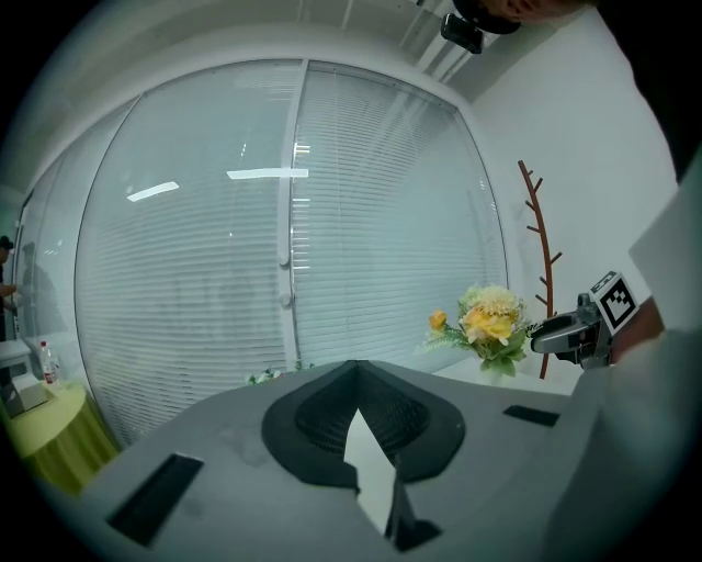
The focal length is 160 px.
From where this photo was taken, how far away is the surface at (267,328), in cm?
roughly 38.7 centimeters
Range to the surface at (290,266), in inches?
roughly 16.3 inches
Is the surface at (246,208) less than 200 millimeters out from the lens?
no
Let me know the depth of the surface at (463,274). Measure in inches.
roughly 23.5 inches
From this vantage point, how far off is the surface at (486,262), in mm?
roughly 652 millimeters
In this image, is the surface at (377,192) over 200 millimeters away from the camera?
yes
